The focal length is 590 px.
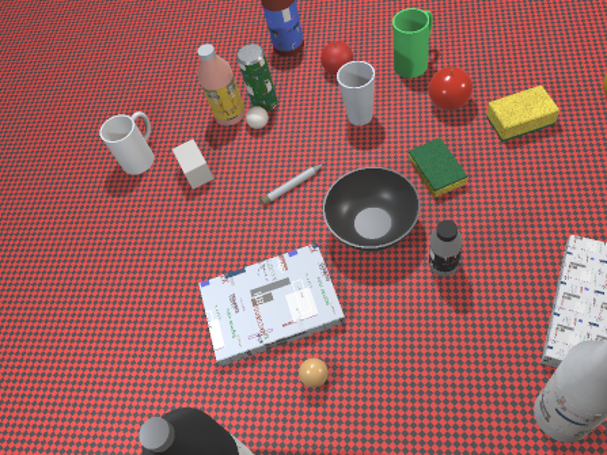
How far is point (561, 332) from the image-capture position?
82.8 cm

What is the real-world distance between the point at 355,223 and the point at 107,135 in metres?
0.495

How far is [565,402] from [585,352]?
0.084 meters

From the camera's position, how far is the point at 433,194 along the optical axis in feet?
3.309

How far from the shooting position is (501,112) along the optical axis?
1.039 m

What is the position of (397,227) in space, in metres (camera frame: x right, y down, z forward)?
(0.158, 0.000, 0.990)

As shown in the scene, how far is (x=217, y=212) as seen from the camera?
1071mm

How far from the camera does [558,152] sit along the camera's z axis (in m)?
1.024

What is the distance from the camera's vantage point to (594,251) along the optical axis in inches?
34.75

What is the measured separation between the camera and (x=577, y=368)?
0.632 meters

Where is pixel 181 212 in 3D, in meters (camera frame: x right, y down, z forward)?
(-0.225, -0.027, 1.084)

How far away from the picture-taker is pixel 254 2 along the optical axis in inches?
53.71

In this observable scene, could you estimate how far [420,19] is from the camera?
111.8cm

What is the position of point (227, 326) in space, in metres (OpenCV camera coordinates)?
(-0.120, 0.156, 0.925)
